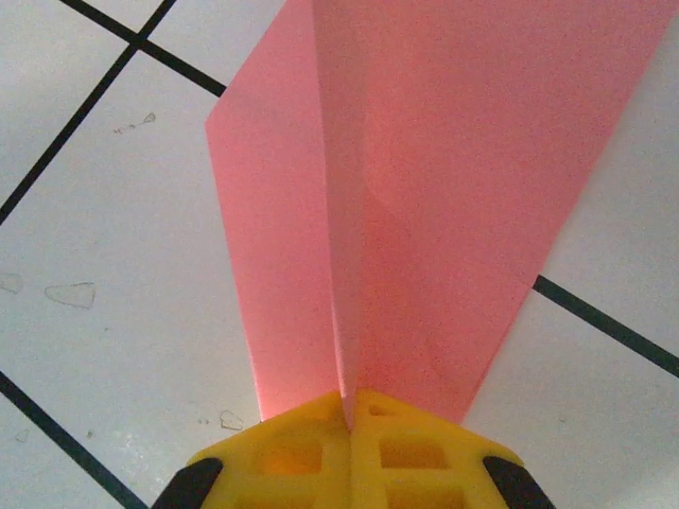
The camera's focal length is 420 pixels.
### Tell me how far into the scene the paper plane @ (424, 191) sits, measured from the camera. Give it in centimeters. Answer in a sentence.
The distance between the lens and the paper plane @ (424, 191) is 10.5 cm.

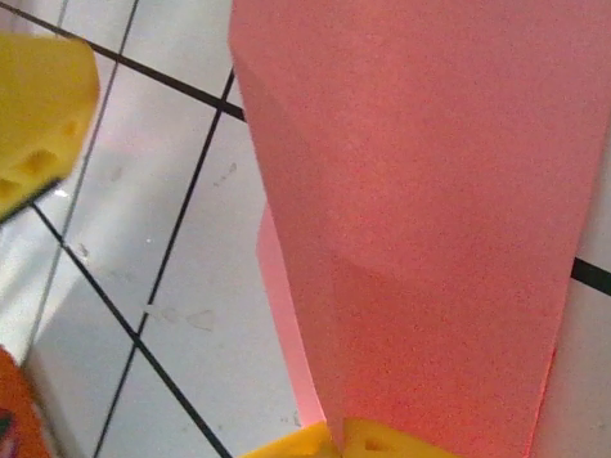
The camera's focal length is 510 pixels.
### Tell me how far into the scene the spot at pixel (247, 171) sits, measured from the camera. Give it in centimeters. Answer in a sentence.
The distance between the lens and the spot at pixel (247, 171) is 17.5 cm.

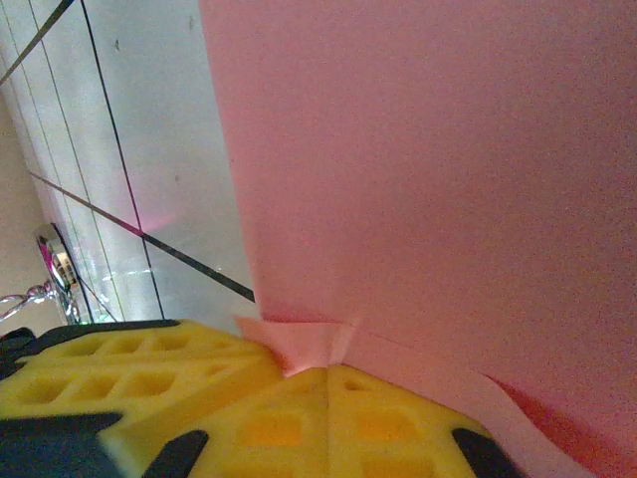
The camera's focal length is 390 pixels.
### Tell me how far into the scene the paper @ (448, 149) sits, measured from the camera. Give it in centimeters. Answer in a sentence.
The distance between the lens and the paper @ (448, 149) is 5.5 cm.

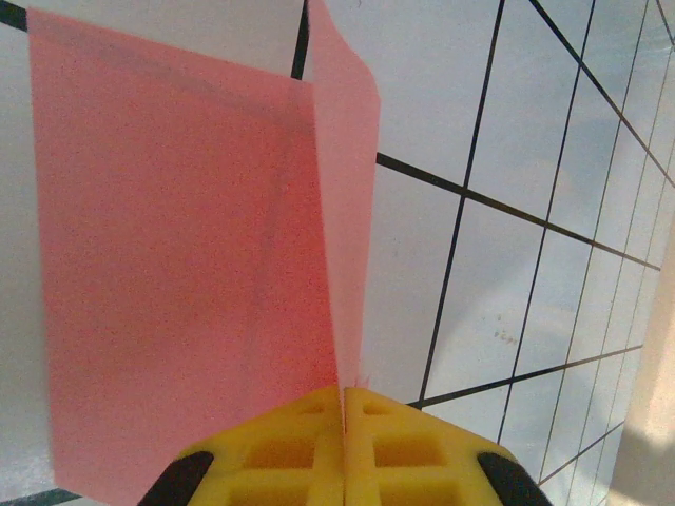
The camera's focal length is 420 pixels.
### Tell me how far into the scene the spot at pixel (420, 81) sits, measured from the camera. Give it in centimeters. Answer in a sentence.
The distance between the lens and the spot at pixel (420, 81) is 15.6 cm.

